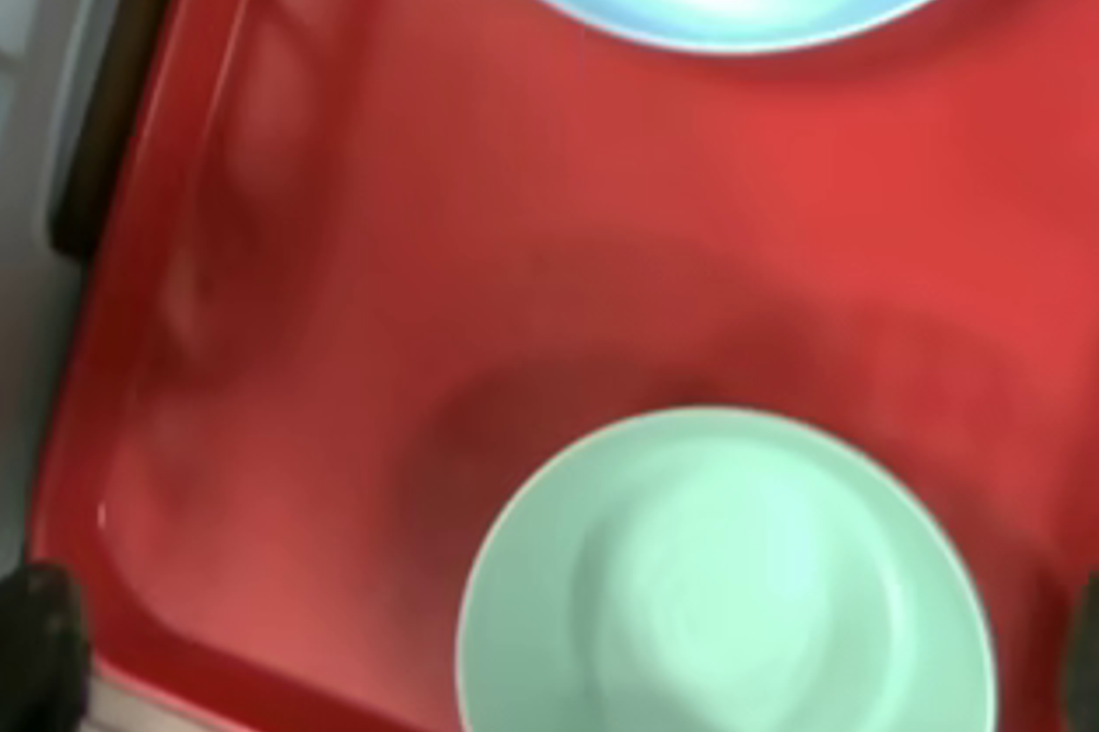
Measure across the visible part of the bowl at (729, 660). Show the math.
Real size ≈ 12.1 cm
Opposite edges: (463, 621), (985, 621)
Size in the image = 985 − 463 = 522 px
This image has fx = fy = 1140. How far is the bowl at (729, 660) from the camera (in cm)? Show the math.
Depth = focal length × real size / size in the image = 1140 × 12.1 / 522 = 26.4 cm
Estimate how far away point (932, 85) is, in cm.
29.8
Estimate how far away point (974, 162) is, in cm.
29.4
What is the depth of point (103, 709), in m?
0.335
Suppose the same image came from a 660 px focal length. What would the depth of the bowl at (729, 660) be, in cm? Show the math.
Depth = focal length × real size / size in the image = 660 × 12.1 / 522 = 15.3 cm
